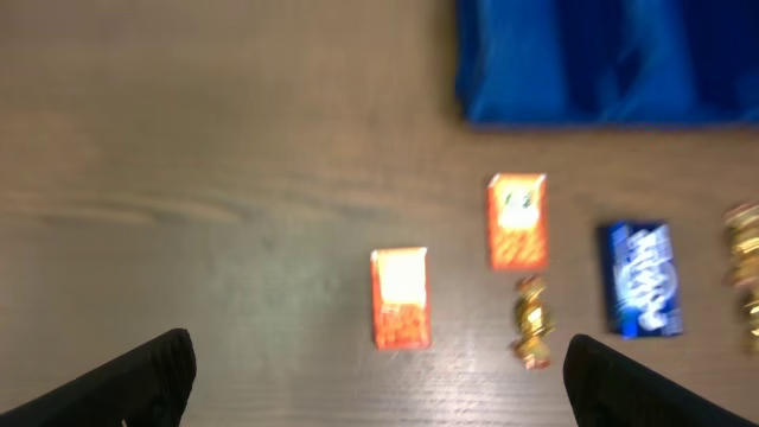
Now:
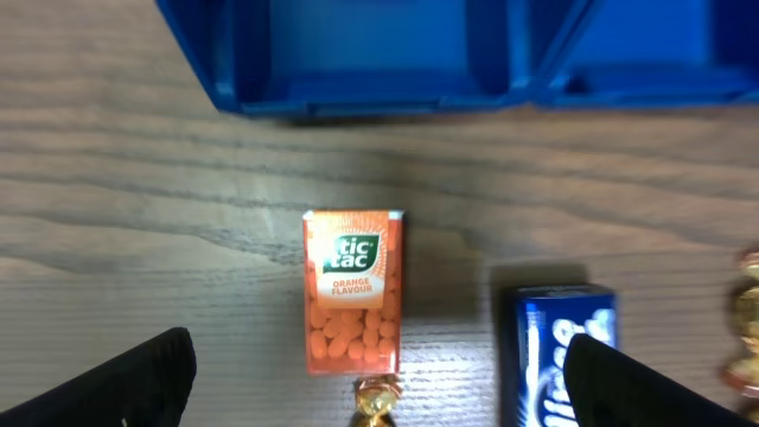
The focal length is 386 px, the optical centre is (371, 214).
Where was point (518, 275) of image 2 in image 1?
[604, 220]
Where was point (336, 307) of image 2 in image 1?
[509, 229]
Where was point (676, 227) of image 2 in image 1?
[690, 194]
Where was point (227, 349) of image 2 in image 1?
[440, 259]
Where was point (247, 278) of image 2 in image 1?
[451, 218]
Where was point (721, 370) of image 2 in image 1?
[727, 277]
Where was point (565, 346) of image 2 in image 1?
[635, 251]
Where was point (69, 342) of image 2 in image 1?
[347, 254]
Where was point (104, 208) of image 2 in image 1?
[369, 178]
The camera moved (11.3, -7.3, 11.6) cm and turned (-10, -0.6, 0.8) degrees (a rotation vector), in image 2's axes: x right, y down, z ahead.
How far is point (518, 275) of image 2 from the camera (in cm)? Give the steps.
Match in image 1: (604, 220)
Lens distortion: small
Corrected for the turn = (604, 220) rotated by (10, 0.6, -0.8) degrees = (612, 149)
Shift in y = 149 − 275 = -126 px
Pixels from centre = 149 − 214 = -65 px
Depth = (focal length × move down − pixels from centre × move ahead) ÷ shift = (386 × (-7.3) − (-65) × 11.6) ÷ (-126) = (-2817.8 − (-754)) ÷ (-126) = -2063.8 ÷ (-126) = 16.4 cm
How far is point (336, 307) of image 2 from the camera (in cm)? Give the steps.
Match in image 1: (509, 229)
Lens distortion: small
Corrected for the turn = (509, 229) rotated by (10, 0.6, -0.8) degrees = (515, 159)
Shift in x = 515 − 336 = 179 px
Pixels from centre = 515 − 371 = 144 px
Depth = (focal length × move right − pixels from centre × move ahead) ÷ shift = (386 × 11.3 − 144 × 11.6) ÷ 179 = (4361.8 − 1670.4) ÷ 179 = 2691.4 ÷ 179 = 15.0 cm
